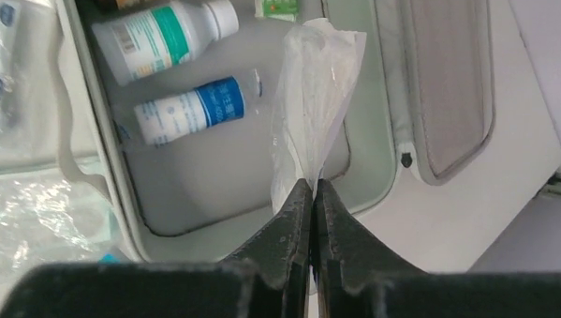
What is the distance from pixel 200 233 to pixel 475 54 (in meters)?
0.339

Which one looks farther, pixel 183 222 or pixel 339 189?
pixel 339 189

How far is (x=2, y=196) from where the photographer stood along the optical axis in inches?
12.15

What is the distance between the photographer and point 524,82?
505 millimetres

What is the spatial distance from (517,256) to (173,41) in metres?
0.537

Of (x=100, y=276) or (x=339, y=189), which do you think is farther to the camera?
(x=339, y=189)

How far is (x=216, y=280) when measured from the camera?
34 millimetres

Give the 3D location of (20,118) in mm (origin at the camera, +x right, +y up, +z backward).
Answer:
(-186, 29, -305)

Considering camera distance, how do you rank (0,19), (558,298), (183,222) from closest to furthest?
(558,298) < (0,19) < (183,222)

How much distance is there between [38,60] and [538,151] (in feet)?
1.933

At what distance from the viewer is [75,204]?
1.071 ft

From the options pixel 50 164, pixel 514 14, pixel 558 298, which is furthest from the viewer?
pixel 514 14

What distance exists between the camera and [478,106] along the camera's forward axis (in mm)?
423

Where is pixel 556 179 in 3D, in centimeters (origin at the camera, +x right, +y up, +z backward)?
(43.2, -3.3, -59.0)

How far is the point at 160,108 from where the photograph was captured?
0.307m

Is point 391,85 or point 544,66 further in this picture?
point 544,66

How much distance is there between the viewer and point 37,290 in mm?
35

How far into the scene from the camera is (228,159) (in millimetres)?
362

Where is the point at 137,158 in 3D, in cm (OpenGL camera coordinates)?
(-11.3, 0.1, -33.3)

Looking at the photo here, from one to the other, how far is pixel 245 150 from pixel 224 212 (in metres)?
0.058

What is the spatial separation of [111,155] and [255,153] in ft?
0.449

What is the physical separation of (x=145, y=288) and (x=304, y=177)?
0.103m

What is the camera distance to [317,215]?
0.351 ft
